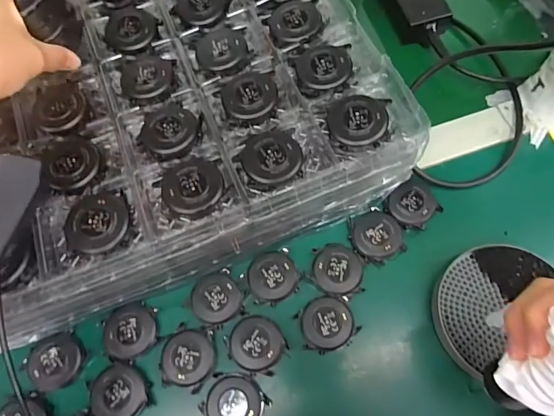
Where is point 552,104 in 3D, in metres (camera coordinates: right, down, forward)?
(0.265, -0.100, 0.388)

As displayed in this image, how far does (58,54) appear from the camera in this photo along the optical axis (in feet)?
1.01

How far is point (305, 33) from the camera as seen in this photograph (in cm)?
34.2

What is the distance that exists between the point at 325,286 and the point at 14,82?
0.28 metres

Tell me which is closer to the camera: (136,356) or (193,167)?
(193,167)

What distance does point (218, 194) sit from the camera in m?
0.29

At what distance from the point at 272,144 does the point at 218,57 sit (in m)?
0.10

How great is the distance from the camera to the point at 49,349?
340 mm

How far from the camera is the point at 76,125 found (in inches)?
12.62

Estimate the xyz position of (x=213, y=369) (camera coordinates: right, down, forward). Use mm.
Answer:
(-53, 135, 336)

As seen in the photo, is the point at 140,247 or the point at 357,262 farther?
the point at 357,262

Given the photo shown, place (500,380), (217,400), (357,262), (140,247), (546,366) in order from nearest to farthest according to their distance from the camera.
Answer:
(546,366) < (500,380) < (140,247) < (217,400) < (357,262)

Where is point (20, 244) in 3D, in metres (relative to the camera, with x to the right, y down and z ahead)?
(-0.172, 0.025, 0.270)

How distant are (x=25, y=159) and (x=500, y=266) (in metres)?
0.37

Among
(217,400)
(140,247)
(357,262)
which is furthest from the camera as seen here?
(357,262)

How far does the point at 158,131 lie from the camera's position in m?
0.31

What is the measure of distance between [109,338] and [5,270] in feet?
0.36

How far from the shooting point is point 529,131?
0.41m

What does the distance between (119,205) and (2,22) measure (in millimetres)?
134

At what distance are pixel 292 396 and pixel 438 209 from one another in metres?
0.38

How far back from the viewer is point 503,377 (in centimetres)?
24.9

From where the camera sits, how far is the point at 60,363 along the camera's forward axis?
337 millimetres

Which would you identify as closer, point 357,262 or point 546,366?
point 546,366
